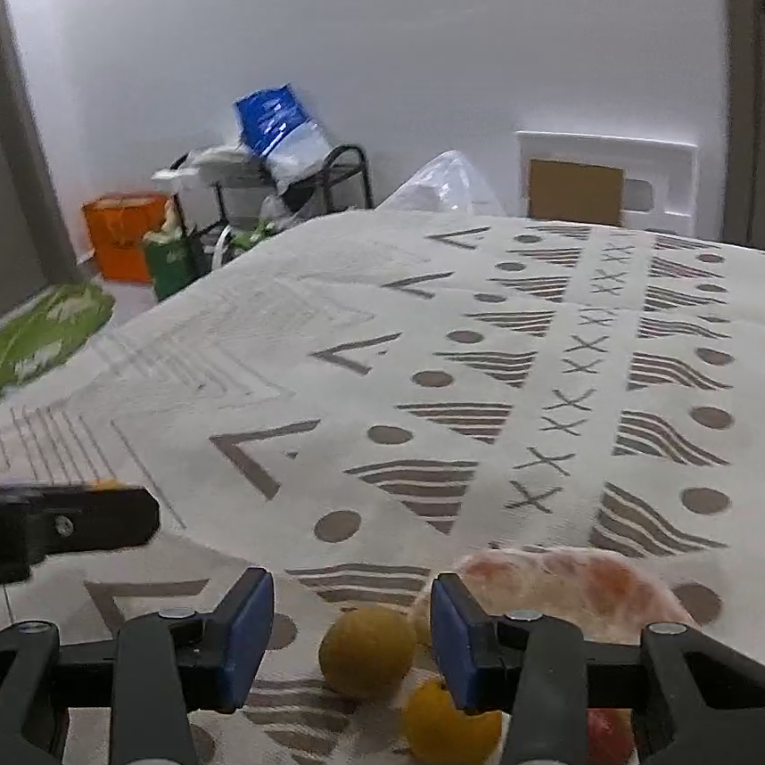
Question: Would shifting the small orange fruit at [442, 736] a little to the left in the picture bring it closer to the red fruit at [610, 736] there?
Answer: no

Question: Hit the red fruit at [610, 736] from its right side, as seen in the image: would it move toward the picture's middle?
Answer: yes

